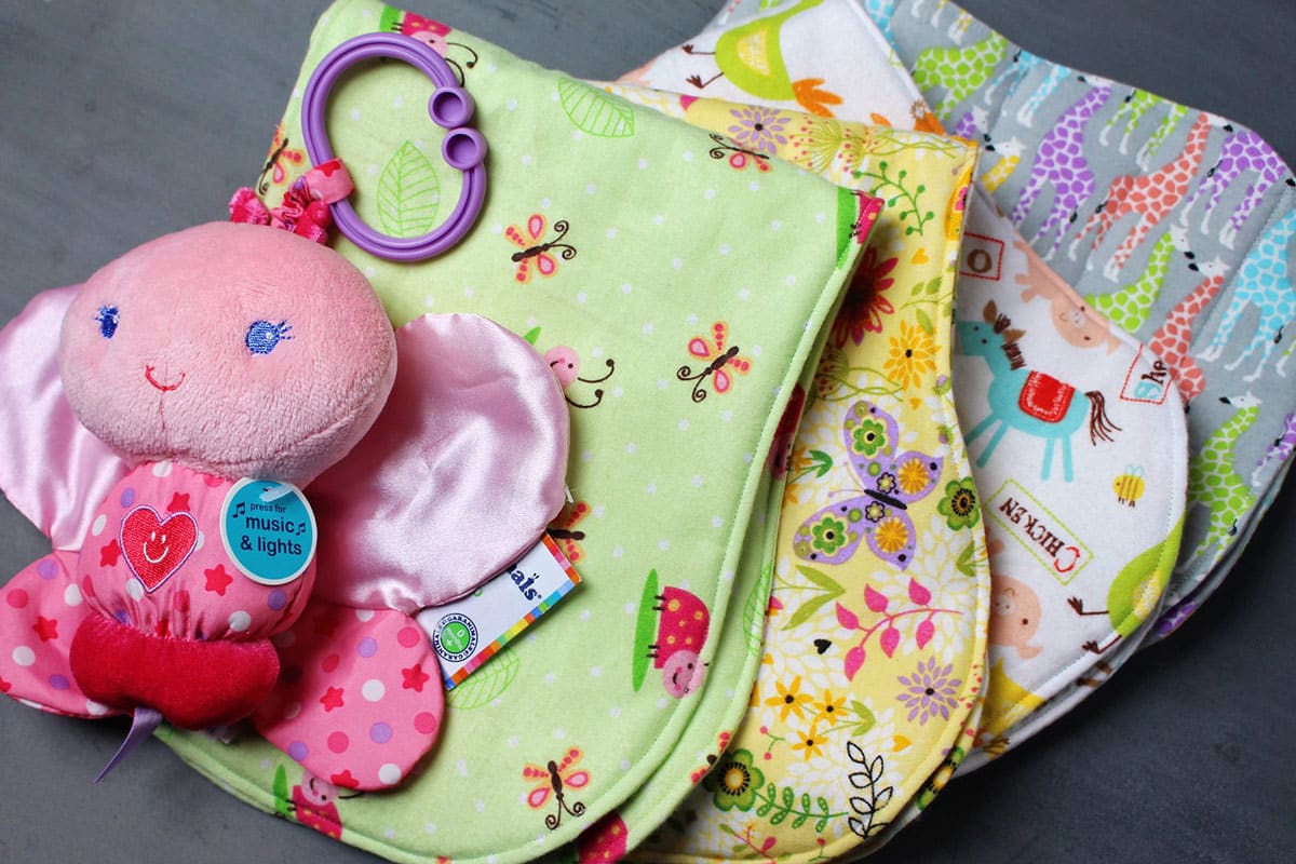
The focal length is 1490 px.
Operator: Please work out how wide the purple plastic ring clip near (442, 115) is. Reply in plain English.
Robot: In reality, the purple plastic ring clip near (442, 115) is 1.8 inches wide.
Operator: I'm wondering whether the pink polka dot fabric body near (186, 561) is less wide than 5 inches.
Robot: Yes
Operator: Distance of the pink satin ear near (443, 470) relative to the pink polka dot fabric body near (186, 561)? Reply in plain English.
Robot: distance from the pink polka dot fabric body near (186, 561) to the pink satin ear near (443, 470) is roughly 2.9 inches
Operator: How long is the purple plastic ring clip near (442, 115) from one end to the other? Reply in plain English.
Robot: The overall length of the purple plastic ring clip near (442, 115) works out to 2.5 inches.
Operator: I'd like the distance from the camera to the pink satin ear near (443, 470). Reply in plain English.
Robot: The pink satin ear near (443, 470) lies at roughly 15.3 inches from the camera.
